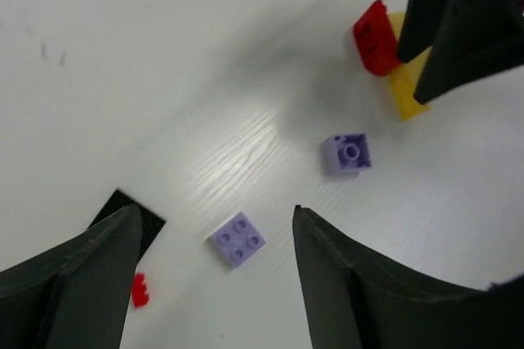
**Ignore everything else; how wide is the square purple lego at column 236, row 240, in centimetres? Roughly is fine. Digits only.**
3

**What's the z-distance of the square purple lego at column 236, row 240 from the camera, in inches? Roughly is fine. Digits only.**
12

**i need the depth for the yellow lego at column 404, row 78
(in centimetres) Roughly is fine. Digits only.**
35

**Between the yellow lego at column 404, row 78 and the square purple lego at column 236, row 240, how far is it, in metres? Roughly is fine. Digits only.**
0.21

